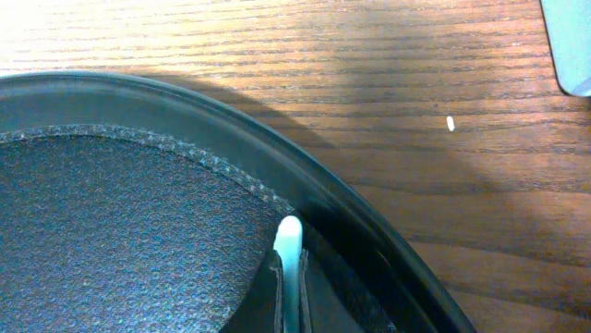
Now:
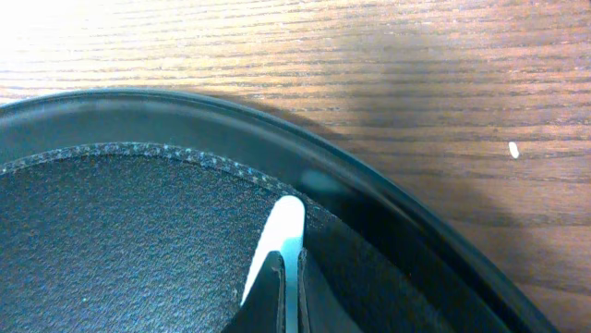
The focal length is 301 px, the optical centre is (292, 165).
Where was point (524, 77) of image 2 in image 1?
[466, 53]
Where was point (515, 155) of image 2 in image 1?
[451, 129]
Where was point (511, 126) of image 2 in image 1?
[450, 101]
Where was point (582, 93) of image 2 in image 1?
[516, 69]
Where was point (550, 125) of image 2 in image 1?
[485, 99]
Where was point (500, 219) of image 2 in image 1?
[434, 188]
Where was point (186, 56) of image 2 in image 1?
[143, 35]
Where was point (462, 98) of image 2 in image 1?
[407, 74]
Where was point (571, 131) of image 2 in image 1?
[503, 105]
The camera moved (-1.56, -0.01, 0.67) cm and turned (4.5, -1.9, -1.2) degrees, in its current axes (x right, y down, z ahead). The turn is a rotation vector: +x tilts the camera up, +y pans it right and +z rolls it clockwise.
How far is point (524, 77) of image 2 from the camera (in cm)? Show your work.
In image 1: (466, 53)
Lens distortion: small
With the camera's turn undone = (466, 53) rotated by (-4.5, 1.9, 1.2) degrees = (477, 81)
Shift in x = 477 - 524 = -47 px
Pixels from centre = 477 - 292 = 185 px
Depth = (focal length * move right - pixels from centre * move ahead) / shift = (301 * (-1.56) - 185 * 0.67) / (-47) = (-469.56 - 123.95) / (-47) = -593.51 / (-47) = 12.6 cm
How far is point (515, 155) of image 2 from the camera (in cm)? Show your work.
In image 1: (451, 129)
Lens distortion: small
With the camera's turn undone = (451, 129) rotated by (-4.5, 1.9, 1.2) degrees = (463, 156)
Shift in x = 463 - 515 = -52 px
Pixels from centre = 463 - 292 = 171 px
Depth = (focal length * move right - pixels from centre * move ahead) / shift = (301 * (-1.56) - 171 * 0.67) / (-52) = (-469.56 - 114.57) / (-52) = -584.13 / (-52) = 11.2 cm
